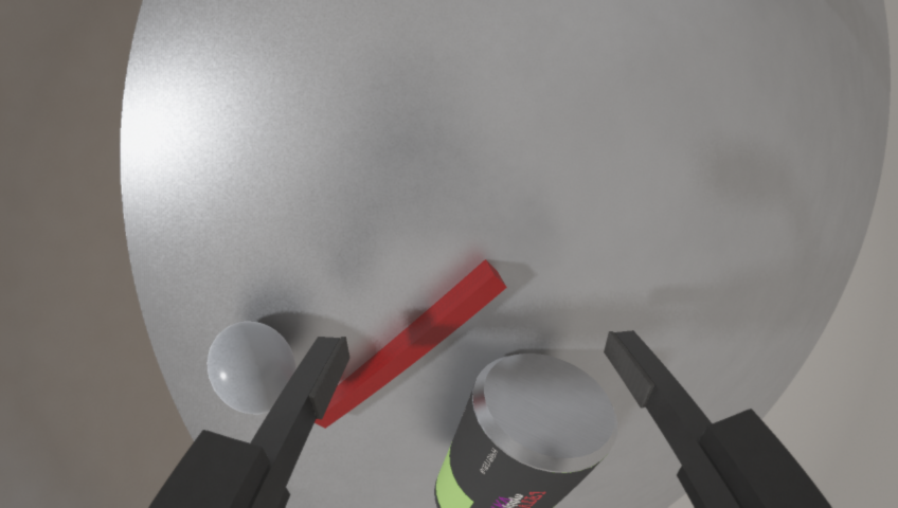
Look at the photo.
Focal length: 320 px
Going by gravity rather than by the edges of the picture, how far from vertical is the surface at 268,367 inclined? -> 27°
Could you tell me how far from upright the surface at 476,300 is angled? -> 89°
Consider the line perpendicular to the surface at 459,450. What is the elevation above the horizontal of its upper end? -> 1°
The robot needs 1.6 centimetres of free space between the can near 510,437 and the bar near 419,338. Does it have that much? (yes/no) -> yes
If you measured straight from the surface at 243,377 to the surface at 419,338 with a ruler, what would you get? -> 7.6 centimetres
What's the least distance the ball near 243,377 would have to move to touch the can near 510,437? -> 7.9 centimetres
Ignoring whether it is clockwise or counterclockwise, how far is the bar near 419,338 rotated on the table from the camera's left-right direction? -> 43°
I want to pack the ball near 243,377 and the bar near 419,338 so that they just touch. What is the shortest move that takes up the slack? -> 2.6 centimetres
